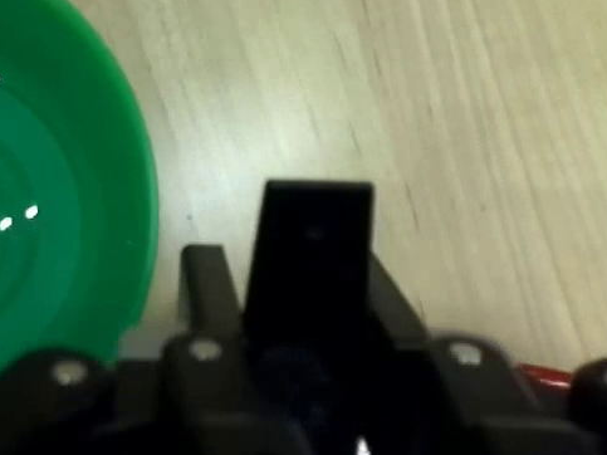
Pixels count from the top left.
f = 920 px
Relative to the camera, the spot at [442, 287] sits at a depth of 9.7 in.
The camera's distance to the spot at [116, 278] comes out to 7.7 in.
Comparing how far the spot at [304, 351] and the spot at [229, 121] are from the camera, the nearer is the spot at [304, 351].
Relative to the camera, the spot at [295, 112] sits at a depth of 9.7 in.
